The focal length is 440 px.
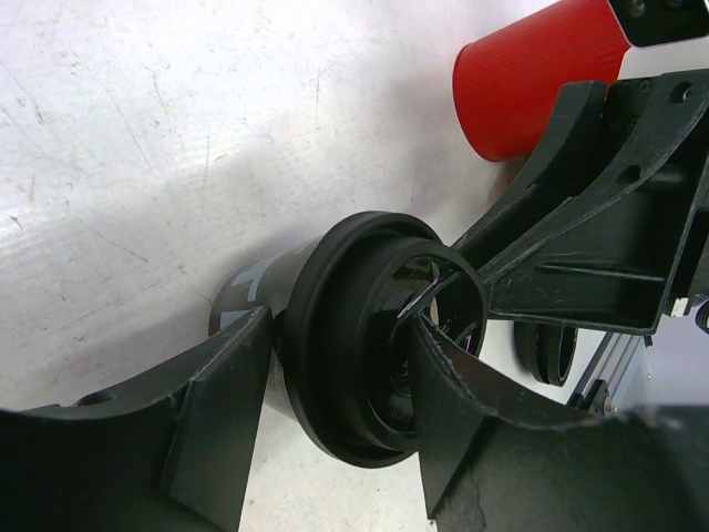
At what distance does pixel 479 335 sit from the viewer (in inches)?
6.52

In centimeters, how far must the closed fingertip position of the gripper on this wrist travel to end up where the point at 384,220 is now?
3.9

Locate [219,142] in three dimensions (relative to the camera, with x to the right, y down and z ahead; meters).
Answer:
(-0.065, -0.063, 0.213)

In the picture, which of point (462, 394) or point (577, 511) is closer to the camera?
point (577, 511)

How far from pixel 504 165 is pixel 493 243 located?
228 mm

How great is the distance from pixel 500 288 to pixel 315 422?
89 millimetres

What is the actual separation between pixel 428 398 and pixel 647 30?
0.650 feet

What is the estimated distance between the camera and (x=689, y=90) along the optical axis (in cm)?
15.6

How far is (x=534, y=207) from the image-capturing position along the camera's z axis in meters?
0.199

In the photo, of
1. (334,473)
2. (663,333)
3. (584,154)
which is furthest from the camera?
(663,333)

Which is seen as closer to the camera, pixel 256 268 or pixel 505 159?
pixel 256 268

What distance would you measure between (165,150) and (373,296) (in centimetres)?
12.7

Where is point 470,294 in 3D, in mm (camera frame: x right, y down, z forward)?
(44, 9, 162)

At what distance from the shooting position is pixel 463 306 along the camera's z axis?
6.48 inches

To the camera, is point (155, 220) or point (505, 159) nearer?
point (155, 220)

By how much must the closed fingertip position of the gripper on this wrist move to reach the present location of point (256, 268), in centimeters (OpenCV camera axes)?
(-3.7, -1.8, 4.3)

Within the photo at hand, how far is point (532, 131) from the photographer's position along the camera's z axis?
33.6cm

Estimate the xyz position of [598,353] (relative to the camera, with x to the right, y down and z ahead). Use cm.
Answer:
(31.2, 10.3, 54.7)

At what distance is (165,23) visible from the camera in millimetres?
198

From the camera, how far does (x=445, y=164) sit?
0.338m

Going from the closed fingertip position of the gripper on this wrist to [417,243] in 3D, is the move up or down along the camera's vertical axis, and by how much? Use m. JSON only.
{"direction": "up", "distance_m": 0.026}

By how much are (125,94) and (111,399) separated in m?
0.159

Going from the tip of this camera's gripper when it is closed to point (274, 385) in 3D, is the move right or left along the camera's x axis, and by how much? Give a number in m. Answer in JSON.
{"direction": "left", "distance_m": 0.022}

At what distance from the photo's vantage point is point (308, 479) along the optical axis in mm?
241

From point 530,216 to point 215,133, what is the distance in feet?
0.507

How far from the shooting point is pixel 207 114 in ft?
0.687

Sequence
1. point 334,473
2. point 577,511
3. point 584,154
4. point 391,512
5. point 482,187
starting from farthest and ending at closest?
point 482,187 → point 391,512 → point 334,473 → point 584,154 → point 577,511
